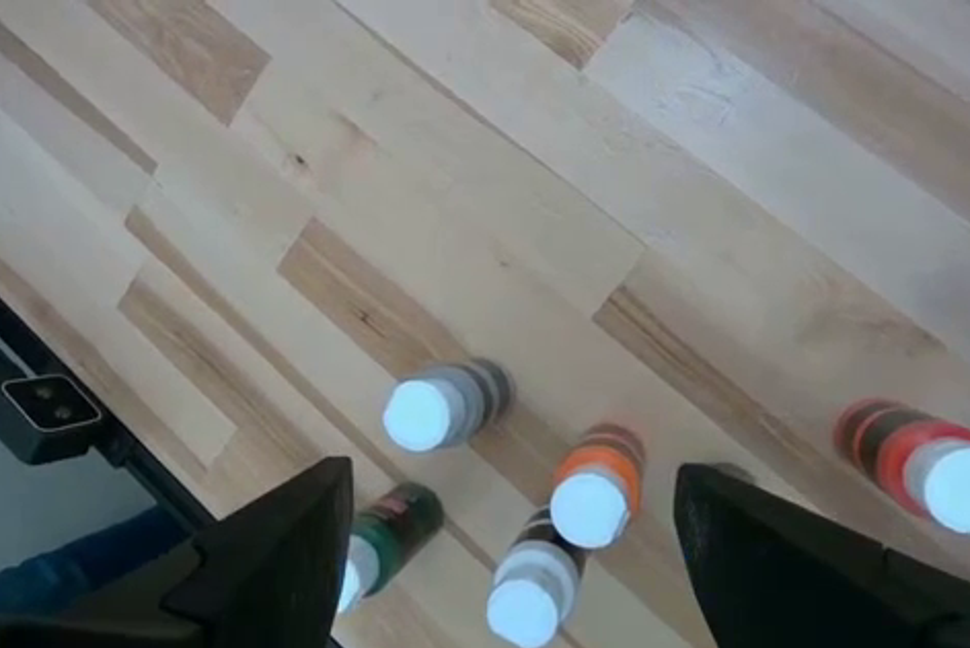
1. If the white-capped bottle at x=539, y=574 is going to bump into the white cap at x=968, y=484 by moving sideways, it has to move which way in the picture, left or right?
right
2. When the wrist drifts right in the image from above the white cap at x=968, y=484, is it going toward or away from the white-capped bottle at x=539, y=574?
away from
